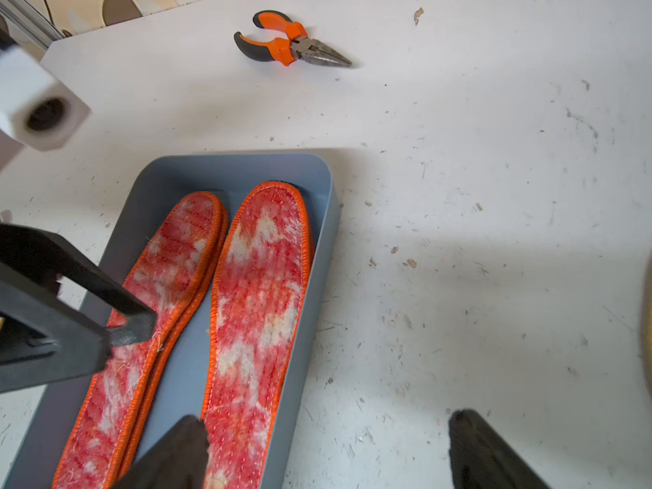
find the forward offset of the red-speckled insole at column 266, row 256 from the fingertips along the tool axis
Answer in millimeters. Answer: 138 millimeters
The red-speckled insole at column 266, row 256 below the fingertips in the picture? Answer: no
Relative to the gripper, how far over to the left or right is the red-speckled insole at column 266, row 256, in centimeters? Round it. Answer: 4 centimeters to the left
